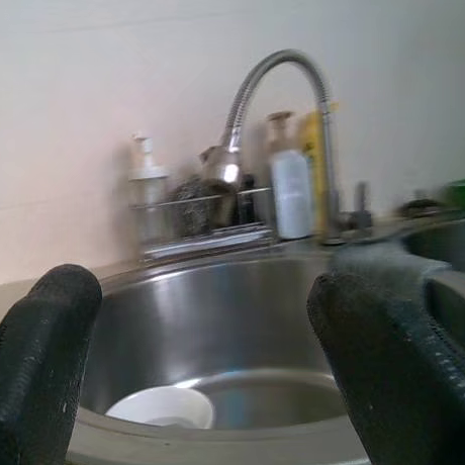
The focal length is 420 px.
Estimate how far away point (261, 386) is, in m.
0.579
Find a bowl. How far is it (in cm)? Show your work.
Location: (162, 407)
Endpoints: (118, 401), (214, 409)
Size in pixels = sqrt((214 - 118)^2 + (409 - 401)^2) = 96 px
Physical size ≈ 11.2 cm
Depth = focal length * physical size / size in pixels = 420 * 11.2 / 96 = 49.0 cm
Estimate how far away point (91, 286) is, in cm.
9.9
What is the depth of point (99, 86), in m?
0.621
